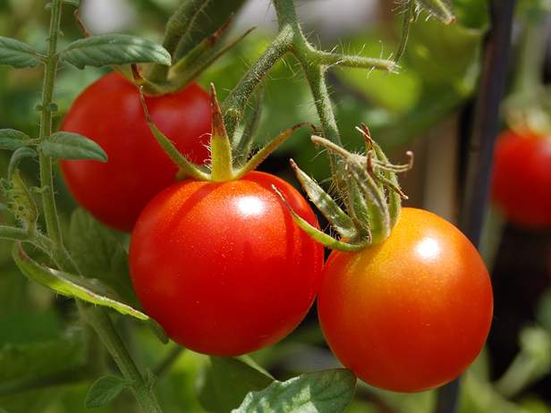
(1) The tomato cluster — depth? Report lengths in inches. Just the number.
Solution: 9
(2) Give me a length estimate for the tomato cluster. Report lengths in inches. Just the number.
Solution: 3
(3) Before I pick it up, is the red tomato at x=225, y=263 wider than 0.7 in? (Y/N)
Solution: Y
